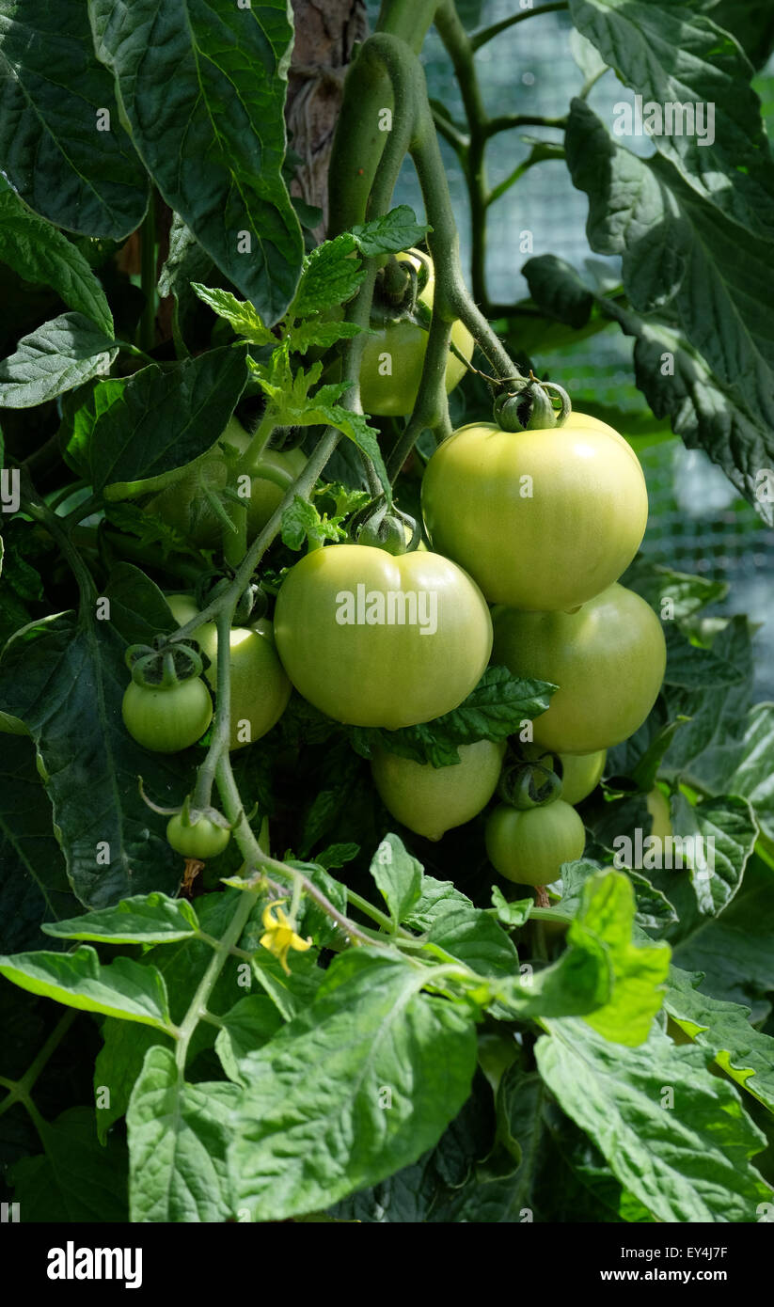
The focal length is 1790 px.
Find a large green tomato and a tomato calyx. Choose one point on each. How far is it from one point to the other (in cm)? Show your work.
Large green tomato: at (535, 511), depth ≈ 59.2 cm
Tomato calyx: at (529, 405), depth ≈ 62.2 cm
Gap across the image ≈ 3.9 cm
Depth gap = 62.2 − 59.2 = 3.0 cm
Distance = √(gap across the image² + depth gap²) = √(3.9² + 3.0²) = 4.9 cm
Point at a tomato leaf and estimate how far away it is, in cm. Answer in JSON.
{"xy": [349, 1088], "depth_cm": 49.0}
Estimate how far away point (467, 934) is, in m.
0.56
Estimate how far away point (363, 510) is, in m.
0.62
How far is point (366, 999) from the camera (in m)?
0.51
